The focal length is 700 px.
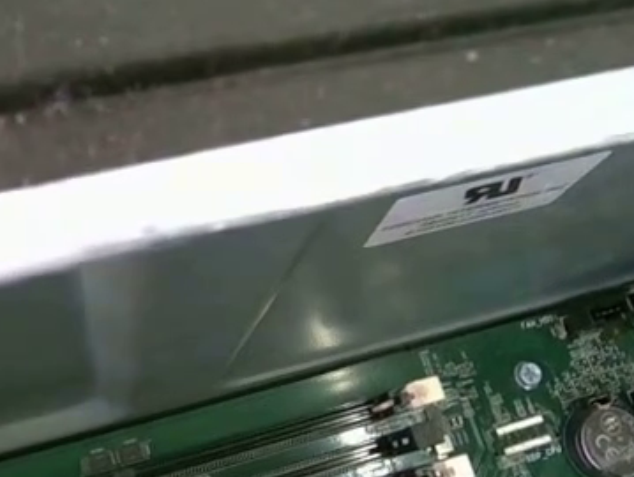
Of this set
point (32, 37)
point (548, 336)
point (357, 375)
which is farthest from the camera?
point (548, 336)

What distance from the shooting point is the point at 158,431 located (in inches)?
6.89

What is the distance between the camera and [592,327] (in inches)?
8.70

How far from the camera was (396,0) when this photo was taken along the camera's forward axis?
4.7 cm

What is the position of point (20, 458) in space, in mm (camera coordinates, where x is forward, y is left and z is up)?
(163, 74, -55)

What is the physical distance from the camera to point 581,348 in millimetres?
218

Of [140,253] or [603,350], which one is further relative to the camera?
[603,350]

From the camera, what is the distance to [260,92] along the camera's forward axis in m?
0.04

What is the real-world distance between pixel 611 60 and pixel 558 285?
151 millimetres

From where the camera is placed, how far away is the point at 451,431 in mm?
196

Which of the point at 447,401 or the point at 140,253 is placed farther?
the point at 447,401

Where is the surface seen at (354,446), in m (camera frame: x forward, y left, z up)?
(0.185, -0.010, -0.055)

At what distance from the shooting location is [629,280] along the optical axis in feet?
0.72

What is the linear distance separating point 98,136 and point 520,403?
18.7cm

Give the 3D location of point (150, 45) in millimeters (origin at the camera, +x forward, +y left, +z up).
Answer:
(41, 10, 12)

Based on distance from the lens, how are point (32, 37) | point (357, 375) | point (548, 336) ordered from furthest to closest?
point (548, 336)
point (357, 375)
point (32, 37)

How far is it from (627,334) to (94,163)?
0.21 meters

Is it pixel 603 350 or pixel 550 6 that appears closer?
pixel 550 6

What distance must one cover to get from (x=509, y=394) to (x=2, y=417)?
13.8cm

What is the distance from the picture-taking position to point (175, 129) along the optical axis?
0.04 metres

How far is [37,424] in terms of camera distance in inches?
6.19
